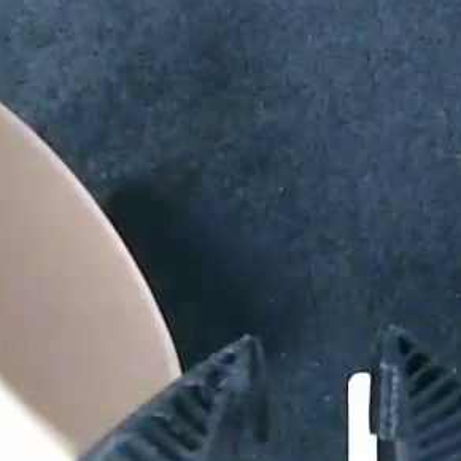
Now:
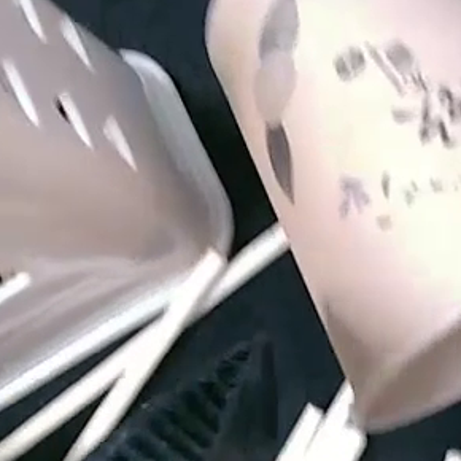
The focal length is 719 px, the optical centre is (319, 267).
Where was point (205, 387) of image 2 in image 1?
on the gripper
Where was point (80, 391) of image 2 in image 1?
out of view
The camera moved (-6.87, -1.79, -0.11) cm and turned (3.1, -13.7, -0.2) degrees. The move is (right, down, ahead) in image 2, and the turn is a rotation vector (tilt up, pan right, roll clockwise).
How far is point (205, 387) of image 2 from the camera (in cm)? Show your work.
Match in image 1: it moves with the camera, so can't triangulate
Depth by eye ≈ 11.7 cm
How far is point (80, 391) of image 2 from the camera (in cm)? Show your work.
Match in image 1: out of view, so can't triangulate
Depth by eye ≈ 20.1 cm
